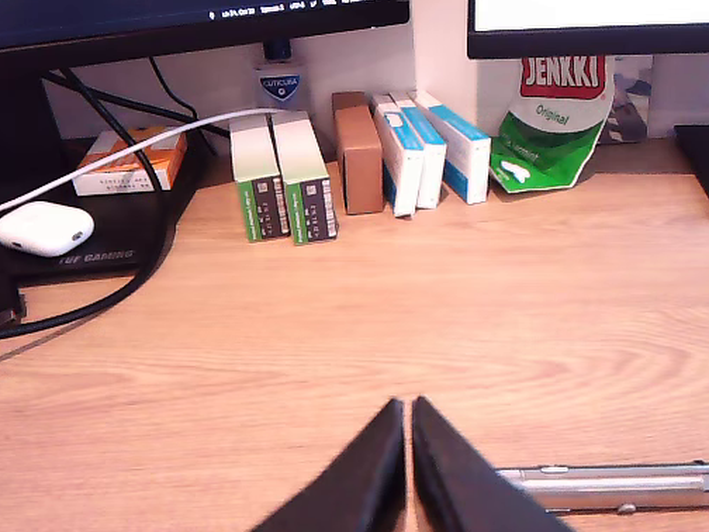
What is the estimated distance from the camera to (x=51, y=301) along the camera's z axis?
407 mm

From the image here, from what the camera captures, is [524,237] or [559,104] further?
[559,104]

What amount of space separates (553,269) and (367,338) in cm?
13.4

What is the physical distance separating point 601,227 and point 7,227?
398mm

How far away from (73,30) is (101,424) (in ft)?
0.884

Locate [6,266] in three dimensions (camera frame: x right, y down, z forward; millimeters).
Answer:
(-222, 1, 423)

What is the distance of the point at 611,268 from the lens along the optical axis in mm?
395

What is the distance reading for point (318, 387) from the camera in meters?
0.321

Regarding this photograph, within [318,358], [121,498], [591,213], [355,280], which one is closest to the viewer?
[121,498]

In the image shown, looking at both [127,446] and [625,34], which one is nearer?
[127,446]

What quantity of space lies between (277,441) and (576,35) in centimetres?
34.0

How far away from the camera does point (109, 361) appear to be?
1.167 ft

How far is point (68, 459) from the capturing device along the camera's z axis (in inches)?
11.60

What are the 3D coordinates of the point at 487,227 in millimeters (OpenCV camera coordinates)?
(96, -28, 455)

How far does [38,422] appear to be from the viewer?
0.318 metres

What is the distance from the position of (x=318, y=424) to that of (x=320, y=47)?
14.11 inches

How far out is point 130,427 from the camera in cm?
30.9

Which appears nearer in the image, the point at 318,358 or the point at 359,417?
the point at 359,417

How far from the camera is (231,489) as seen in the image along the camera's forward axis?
0.270m

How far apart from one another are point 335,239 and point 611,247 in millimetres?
189

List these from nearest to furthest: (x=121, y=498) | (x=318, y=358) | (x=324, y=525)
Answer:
(x=324, y=525) → (x=121, y=498) → (x=318, y=358)

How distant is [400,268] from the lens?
1.363ft

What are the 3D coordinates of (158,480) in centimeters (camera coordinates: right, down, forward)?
(-8.4, 9.3, 27.9)
